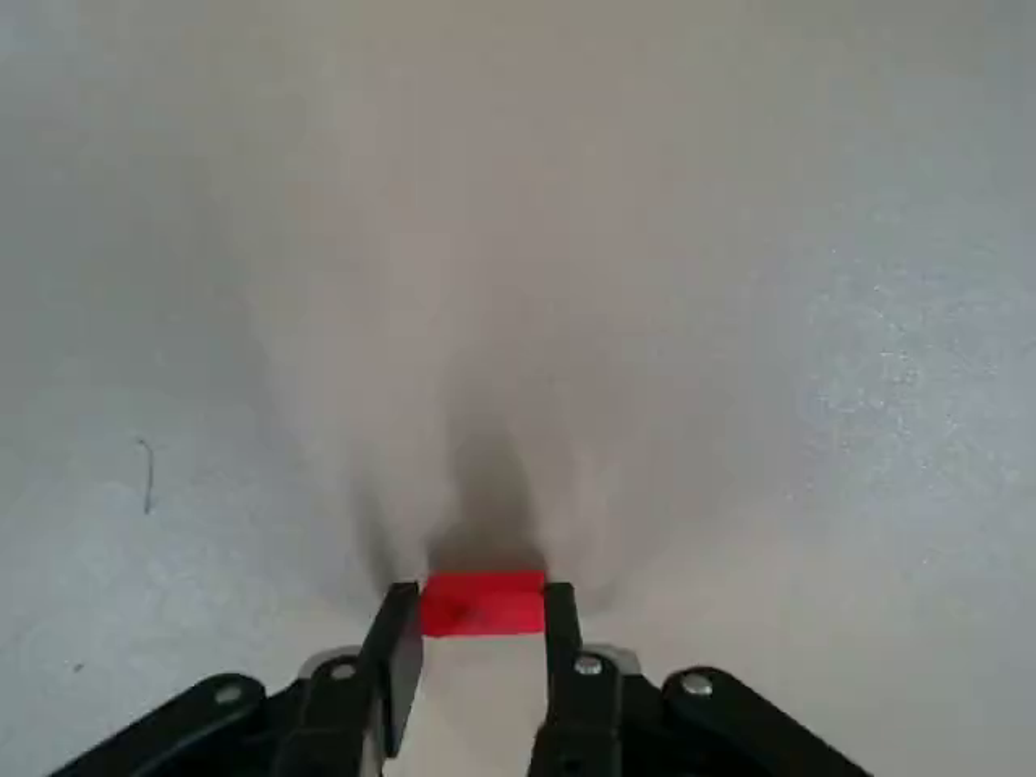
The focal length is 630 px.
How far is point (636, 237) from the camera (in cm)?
14.8
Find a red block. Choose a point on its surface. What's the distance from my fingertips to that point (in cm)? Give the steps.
Where the fingertips would meet: at (485, 611), depth ≈ 15.6 cm
Red block: at (462, 602), depth ≈ 15.4 cm
Forward = object depth - fingertip depth = 15.4 - 15.6 = -0.2 cm
Right of the fingertips ≈ -0.6 cm
Down from the fingertips ≈ -0.3 cm
Straight-line distance = sqrt(forward^2 + right^2 + down^2) = sqrt((-0.2)^2 + (-0.6)^2 + (-0.3)^2) = 0.7 cm
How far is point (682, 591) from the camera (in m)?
0.164
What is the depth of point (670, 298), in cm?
15.1
